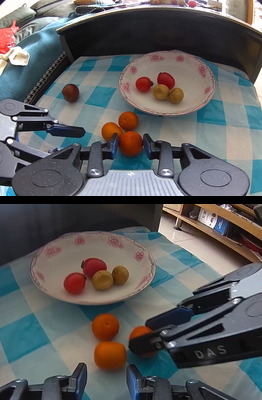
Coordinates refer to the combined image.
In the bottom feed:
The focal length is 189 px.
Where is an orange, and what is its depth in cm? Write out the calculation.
Location: (110, 355)
Edges: (93, 355), (126, 356)
Size in the image = √((126 − 93)² + (356 − 355)²) = 33 px
Actual size ≈ 3.1 cm
Depth = focal length × actual size / size in the image = 189 × 3.1 / 33 = 17.8 cm
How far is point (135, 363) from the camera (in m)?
0.194
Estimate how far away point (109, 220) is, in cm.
33.6
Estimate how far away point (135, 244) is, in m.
0.285
